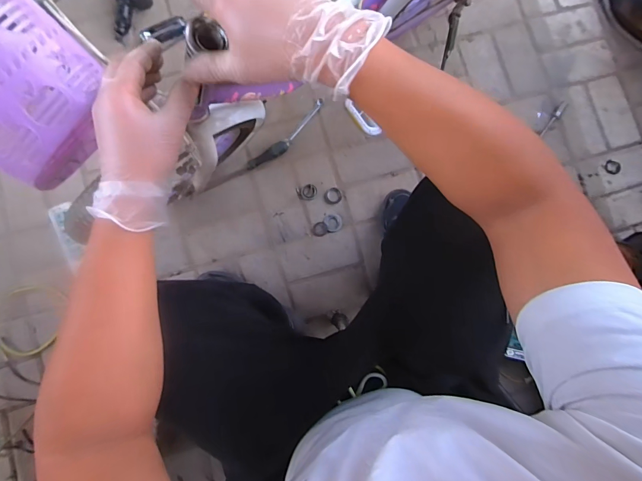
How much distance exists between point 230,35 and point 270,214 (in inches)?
23.48

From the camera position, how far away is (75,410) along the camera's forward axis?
276 mm

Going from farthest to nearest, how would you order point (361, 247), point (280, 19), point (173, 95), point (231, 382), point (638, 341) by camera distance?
point (361, 247)
point (231, 382)
point (173, 95)
point (280, 19)
point (638, 341)

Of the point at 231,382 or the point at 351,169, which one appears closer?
the point at 231,382

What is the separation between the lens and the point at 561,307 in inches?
9.37

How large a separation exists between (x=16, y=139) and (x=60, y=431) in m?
0.25

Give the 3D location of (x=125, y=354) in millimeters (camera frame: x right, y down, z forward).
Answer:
(-168, 98, 298)

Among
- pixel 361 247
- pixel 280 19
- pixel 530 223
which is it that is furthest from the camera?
pixel 361 247

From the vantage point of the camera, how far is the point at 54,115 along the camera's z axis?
321 millimetres

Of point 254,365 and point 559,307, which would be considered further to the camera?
point 254,365

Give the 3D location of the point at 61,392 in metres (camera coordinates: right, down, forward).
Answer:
(-0.209, 0.122, 0.279)

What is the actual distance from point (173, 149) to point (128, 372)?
0.20m

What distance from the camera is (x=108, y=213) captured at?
288mm

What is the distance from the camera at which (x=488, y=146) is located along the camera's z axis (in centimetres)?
29.3

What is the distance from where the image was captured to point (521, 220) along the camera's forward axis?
0.930ft

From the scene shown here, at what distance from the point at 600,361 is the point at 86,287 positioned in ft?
1.24

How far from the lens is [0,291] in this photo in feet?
2.78

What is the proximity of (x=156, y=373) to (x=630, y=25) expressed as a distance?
1242 mm

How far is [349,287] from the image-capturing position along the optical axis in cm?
84.7

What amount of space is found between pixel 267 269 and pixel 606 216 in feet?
2.79

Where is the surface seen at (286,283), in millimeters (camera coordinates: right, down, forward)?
(-84, 104, 838)

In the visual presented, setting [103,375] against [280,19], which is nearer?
[280,19]

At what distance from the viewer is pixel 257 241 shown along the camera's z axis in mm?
847
